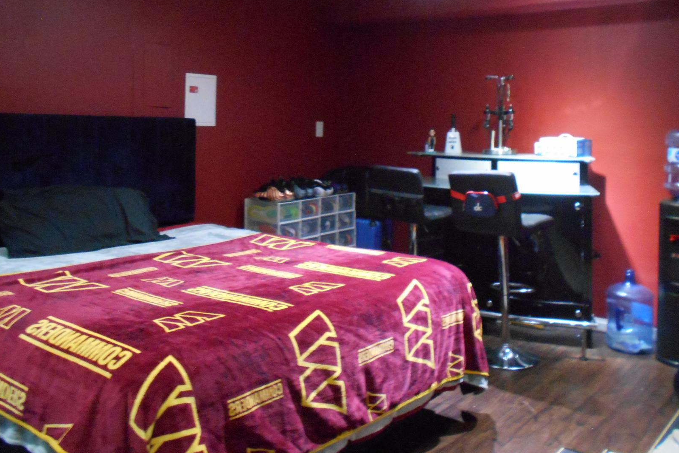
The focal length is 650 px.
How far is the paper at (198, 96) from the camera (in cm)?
460.1
